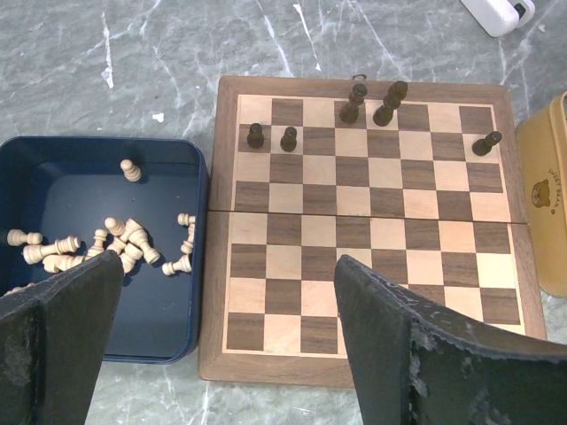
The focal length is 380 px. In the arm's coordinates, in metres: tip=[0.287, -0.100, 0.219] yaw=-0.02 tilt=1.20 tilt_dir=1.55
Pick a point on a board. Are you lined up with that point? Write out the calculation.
Board: at (383, 195)
Where the gripper would land if it went straight down: (237, 302)
Error right in the picture ≈ 0.132 m
Error up in the picture ≈ 0.097 m
Picture right, in the arm's axes = (cos(yaw), sin(yaw)) = (cos(-0.02), sin(-0.02)) = (1.000, -0.020)
Picture up, in the arm's axes = (-sin(yaw), cos(yaw)) = (0.020, 1.000)
Move = error right × picture right + error up × picture up = 0.132 × (1.000, -0.020) + 0.097 × (0.020, 1.000) = (0.134, 0.094) m
Goal = tip + move = (0.287, -0.100) + (0.134, 0.094) = (0.421, -0.006) m
Distance to move = √(0.134² + 0.094²) = 0.164 m
Lined up (within 0.02 m)? 0.164 ≥ 0.02, so no
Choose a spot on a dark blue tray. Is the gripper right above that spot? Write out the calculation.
Dark blue tray: at (59, 186)
Where the gripper would land if it went straight down: (237, 302)
Error right in the picture ≈ -0.180 m
Error up in the picture ≈ 0.113 m
Picture right, in the arm's axes = (cos(yaw), sin(yaw)) = (cos(-0.02), sin(-0.02)) = (1.000, -0.020)
Picture up, in the arm's axes = (-sin(yaw), cos(yaw)) = (0.020, 1.000)
Move = error right × picture right + error up × picture up = -0.180 × (1.000, -0.020) + 0.113 × (0.020, 1.000) = (-0.178, 0.117) m
Goal = tip + move = (0.287, -0.100) + (-0.178, 0.117) = (0.109, 0.017) m
Distance to move = √((-0.178)² + 0.117²) = 0.213 m
Lined up (within 0.02 m)? 0.213 ≥ 0.02, so no
